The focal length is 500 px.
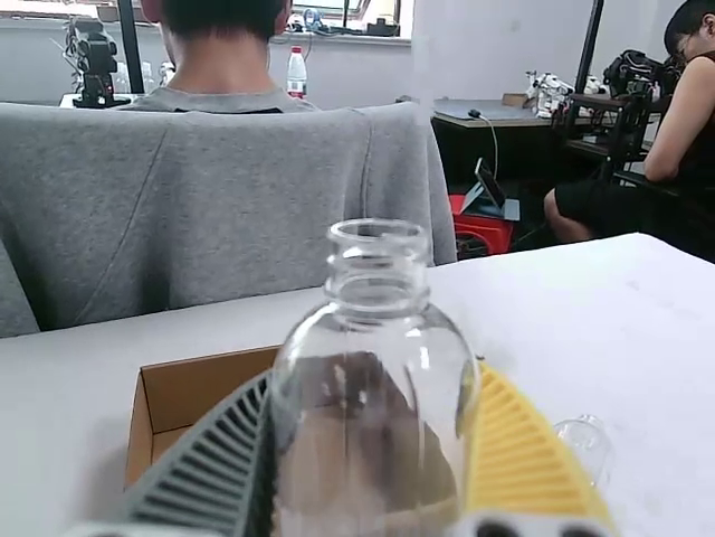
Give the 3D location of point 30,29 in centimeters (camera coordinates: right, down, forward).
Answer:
(-123.6, -90.5, 189.2)

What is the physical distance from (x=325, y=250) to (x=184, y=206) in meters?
0.147

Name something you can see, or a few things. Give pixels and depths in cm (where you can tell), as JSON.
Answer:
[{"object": "cardboard box", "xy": [180, 392], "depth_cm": 33.3}, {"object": "clear bottle", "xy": [379, 281]}, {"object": "counter", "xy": [626, 324], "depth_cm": 47.3}]

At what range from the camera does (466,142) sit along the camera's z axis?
1.917 meters

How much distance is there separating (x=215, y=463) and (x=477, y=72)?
115.17 inches

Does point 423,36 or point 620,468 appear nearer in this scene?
point 620,468

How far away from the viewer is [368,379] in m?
0.097

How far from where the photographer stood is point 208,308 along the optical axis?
0.489 meters

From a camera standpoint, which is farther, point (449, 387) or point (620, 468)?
point (620, 468)

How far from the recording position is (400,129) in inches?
20.94

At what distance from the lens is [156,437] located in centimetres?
33.2

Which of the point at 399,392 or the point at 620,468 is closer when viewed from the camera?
the point at 399,392

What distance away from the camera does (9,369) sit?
402 mm

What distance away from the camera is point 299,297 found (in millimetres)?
514

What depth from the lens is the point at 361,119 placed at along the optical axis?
50.6 cm

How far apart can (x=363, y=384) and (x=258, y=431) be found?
0.023 m

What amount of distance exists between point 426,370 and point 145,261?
17.43 inches

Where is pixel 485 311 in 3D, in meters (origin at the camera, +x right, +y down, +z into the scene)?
(0.122, 0.040, 0.487)
